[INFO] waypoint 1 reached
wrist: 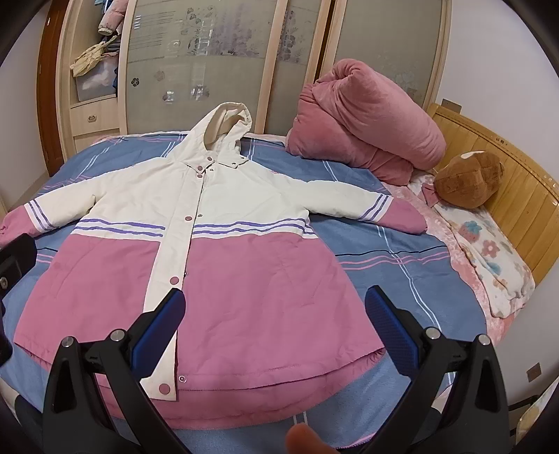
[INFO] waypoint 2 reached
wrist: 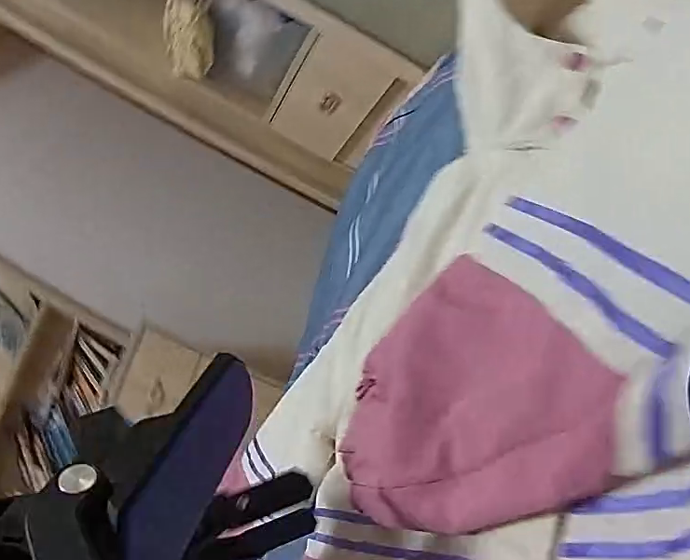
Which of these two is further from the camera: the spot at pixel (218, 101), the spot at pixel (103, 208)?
In terms of distance to the camera, between the spot at pixel (218, 101) and the spot at pixel (103, 208) the larger belongs to the spot at pixel (103, 208).

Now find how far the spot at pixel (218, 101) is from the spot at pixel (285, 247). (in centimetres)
The actual distance between the spot at pixel (285, 247) and the spot at pixel (218, 101) is close to 77.9 cm.

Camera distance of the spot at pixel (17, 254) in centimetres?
The distance between the lens and the spot at pixel (17, 254) is 178.7 cm.

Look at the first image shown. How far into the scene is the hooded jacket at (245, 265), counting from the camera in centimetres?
The estimated depth of the hooded jacket at (245, 265) from the camera is 33.7 cm.

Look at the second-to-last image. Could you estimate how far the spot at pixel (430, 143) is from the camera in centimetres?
The spot at pixel (430, 143) is at a depth of 67.7 cm.

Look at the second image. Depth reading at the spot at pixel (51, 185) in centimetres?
The spot at pixel (51, 185) lies at roughly 188.8 cm from the camera.

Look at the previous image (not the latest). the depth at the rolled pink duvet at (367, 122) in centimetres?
The z-distance from the camera to the rolled pink duvet at (367, 122) is 62.6 cm.

